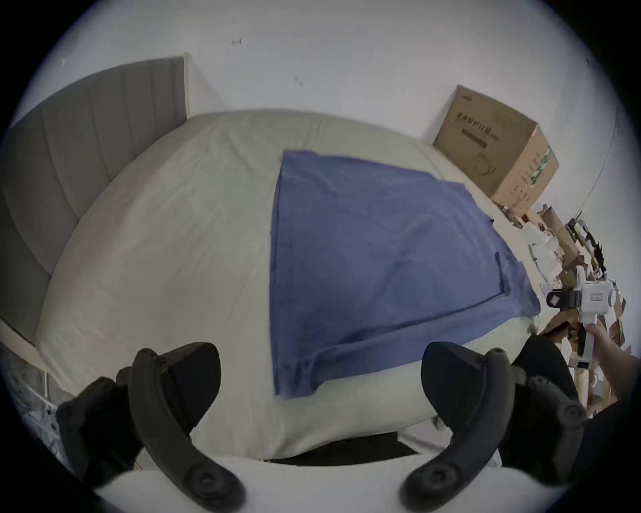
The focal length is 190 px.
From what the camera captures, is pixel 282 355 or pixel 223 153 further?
pixel 223 153

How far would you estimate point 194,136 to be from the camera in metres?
0.459

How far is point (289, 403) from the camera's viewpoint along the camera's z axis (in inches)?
5.48

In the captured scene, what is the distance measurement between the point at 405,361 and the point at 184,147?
2.290 feet

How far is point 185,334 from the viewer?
0.155 m

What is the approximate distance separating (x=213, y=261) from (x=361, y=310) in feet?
0.617

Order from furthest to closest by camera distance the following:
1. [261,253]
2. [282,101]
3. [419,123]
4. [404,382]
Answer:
[419,123] > [282,101] > [261,253] > [404,382]

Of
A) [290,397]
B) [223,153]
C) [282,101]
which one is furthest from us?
[282,101]

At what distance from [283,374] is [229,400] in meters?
0.060

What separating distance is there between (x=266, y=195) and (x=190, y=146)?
1.227ft

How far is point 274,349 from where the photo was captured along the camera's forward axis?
0.168 meters

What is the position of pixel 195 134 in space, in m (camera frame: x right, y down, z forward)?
(-0.431, -0.422, 0.469)

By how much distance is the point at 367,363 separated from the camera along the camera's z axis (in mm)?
173

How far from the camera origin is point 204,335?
159 mm

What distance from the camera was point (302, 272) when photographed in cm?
22.6

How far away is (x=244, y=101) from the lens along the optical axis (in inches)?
27.76

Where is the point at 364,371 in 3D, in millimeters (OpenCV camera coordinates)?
(44, 116, 168)

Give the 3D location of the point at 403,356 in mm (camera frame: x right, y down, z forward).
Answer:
(92, 112, 182)

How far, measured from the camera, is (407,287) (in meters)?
0.242

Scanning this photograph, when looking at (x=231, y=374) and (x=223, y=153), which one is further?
(x=223, y=153)

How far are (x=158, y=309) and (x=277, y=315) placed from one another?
0.143 m

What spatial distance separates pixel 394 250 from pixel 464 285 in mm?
146

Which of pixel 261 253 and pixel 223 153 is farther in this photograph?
pixel 223 153
